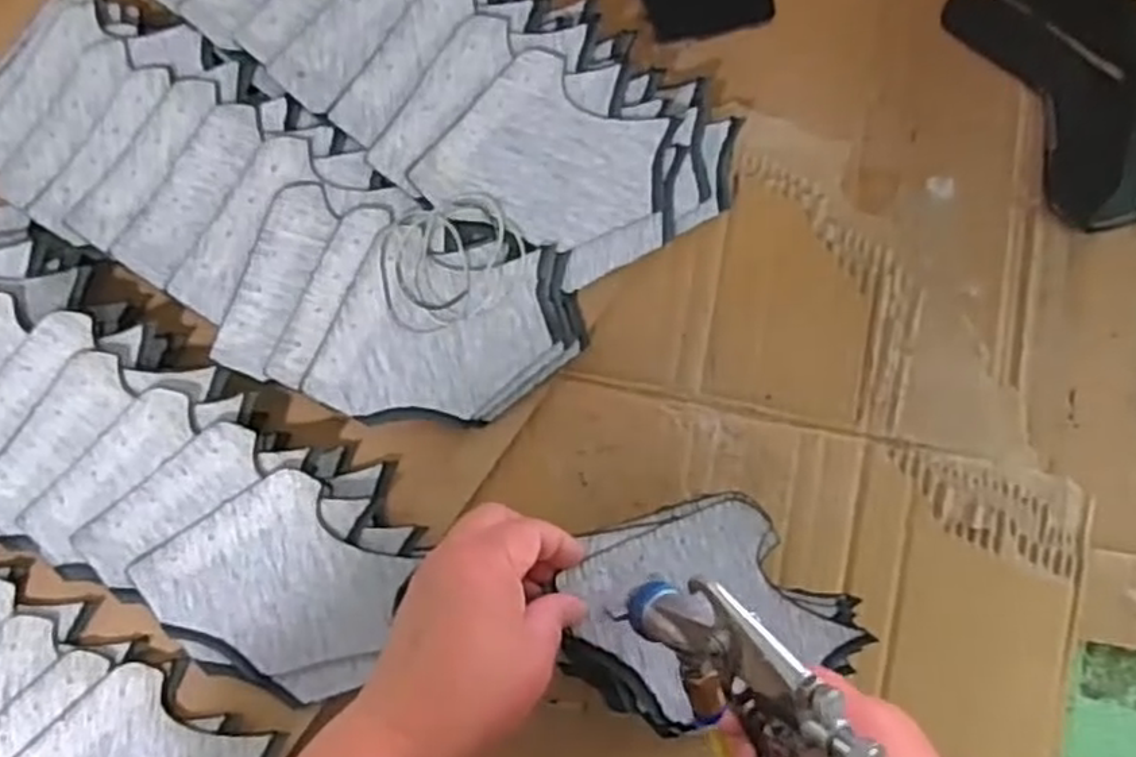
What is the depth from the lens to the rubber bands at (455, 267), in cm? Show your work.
Edges: (380, 252), (528, 252)
Real size across the line of sight ≈ 8.1 cm
Size in the image = 528 - 380 = 148 px
Focal length ≈ 900 px
Depth = focal length × real size / size in the image = 900 × 8.1 / 148 = 49.3 cm
